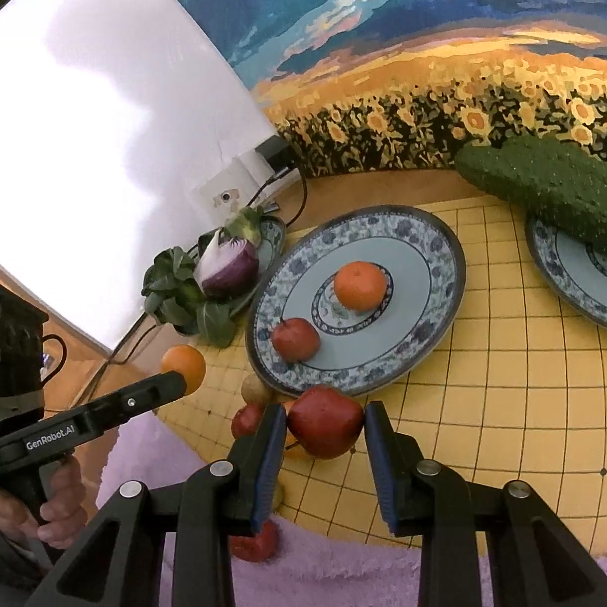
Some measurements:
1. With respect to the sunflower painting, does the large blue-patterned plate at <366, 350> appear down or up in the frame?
down
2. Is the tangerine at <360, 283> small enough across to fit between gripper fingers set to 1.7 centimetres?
nope
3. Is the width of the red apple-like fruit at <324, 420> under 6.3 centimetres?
yep
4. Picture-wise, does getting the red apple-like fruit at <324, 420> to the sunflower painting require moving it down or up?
up
